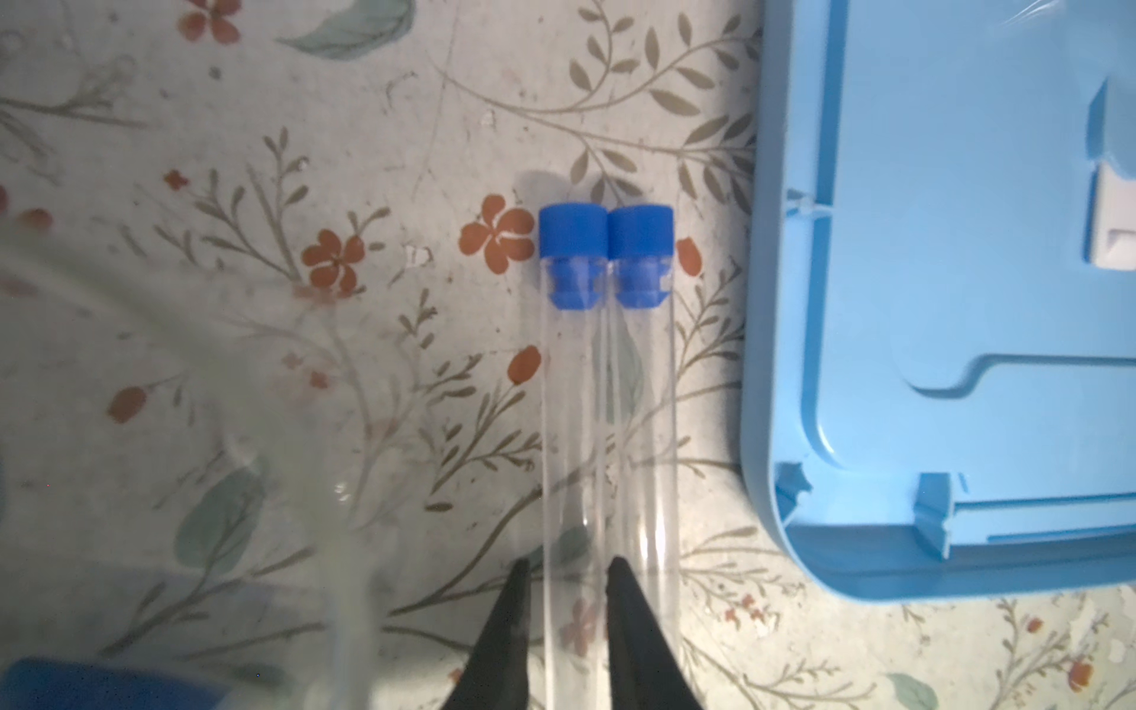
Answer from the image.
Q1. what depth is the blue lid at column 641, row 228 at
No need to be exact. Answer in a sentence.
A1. Seen from the camera, the blue lid at column 641, row 228 lies at a depth of 87mm.

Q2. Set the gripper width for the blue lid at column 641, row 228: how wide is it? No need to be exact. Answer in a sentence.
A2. The breadth of the blue lid at column 641, row 228 is about 14mm.

